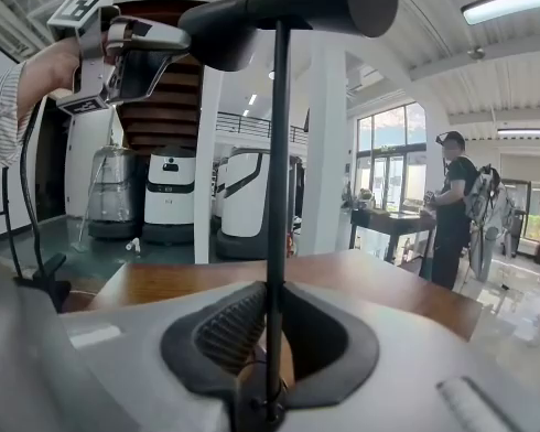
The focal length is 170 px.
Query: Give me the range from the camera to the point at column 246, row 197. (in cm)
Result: 146.8 cm
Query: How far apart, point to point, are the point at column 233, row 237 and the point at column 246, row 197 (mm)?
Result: 387 mm
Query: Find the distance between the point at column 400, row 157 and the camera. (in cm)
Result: 504.6 cm
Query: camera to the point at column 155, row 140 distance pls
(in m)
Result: 2.295 m
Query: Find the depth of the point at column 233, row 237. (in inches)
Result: 59.9 in
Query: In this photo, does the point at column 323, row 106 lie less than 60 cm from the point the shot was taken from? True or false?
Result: false
